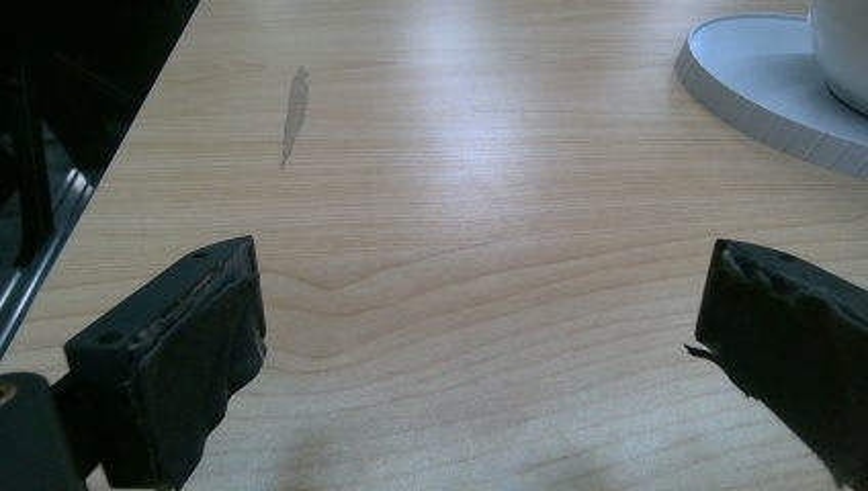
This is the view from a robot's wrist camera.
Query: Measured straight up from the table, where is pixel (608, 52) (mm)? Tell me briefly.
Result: It's 0 mm up.
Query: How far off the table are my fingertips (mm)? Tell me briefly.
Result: The drop is 30 mm.
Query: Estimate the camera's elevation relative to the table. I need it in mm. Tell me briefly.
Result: It's 118 mm up.
